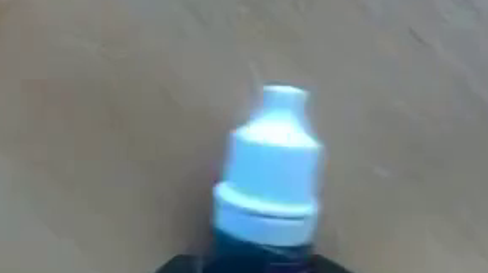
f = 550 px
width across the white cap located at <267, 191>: 1.5 centimeters
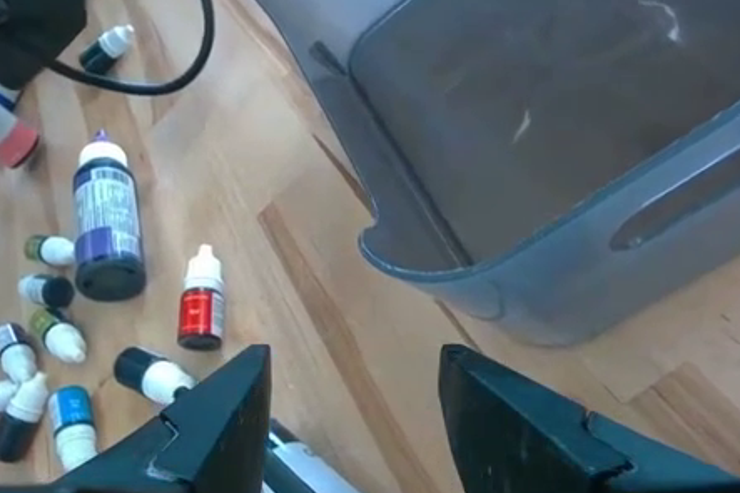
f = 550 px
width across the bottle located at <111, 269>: 3.1 centimeters
